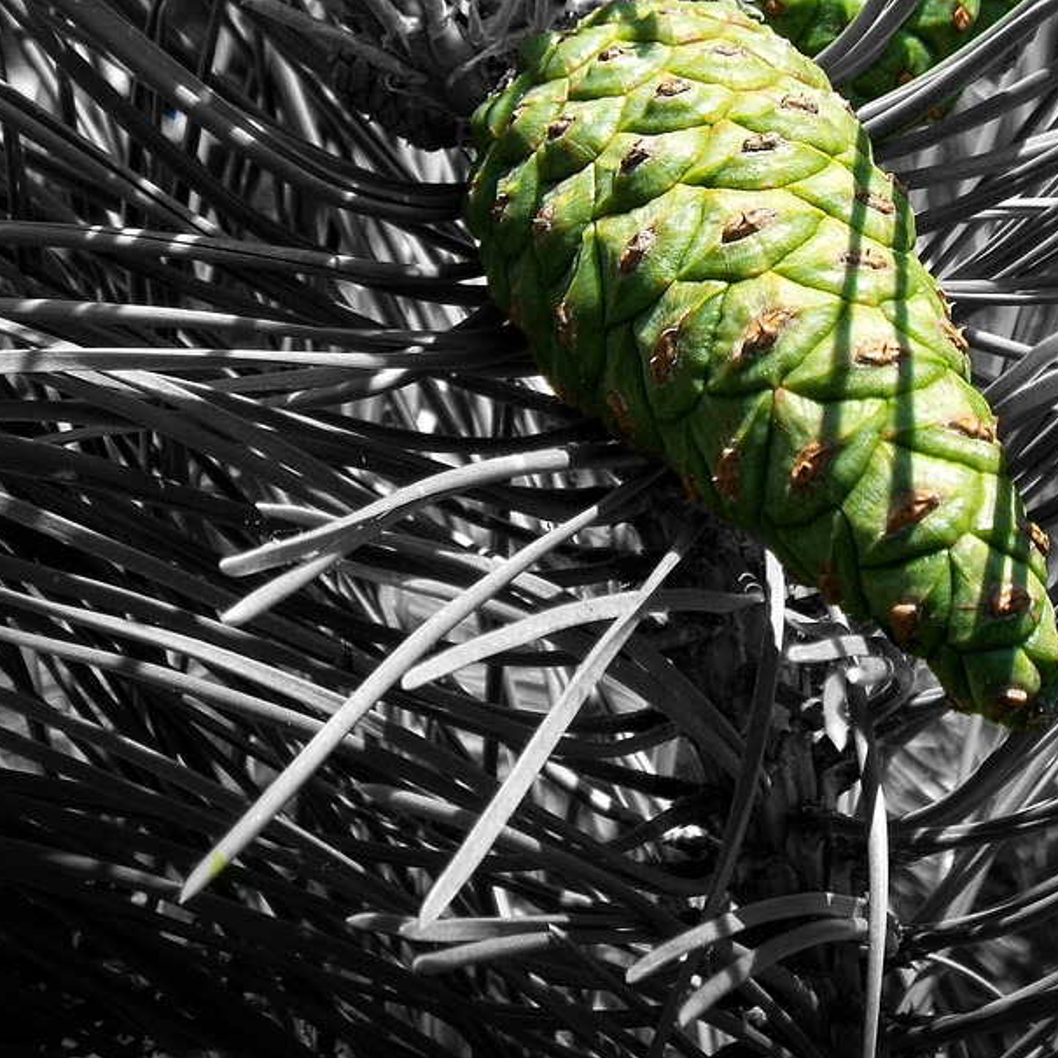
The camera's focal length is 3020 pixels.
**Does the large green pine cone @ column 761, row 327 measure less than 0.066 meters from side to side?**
yes

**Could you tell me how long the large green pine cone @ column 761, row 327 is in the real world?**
My estimate is 0.070 meters.

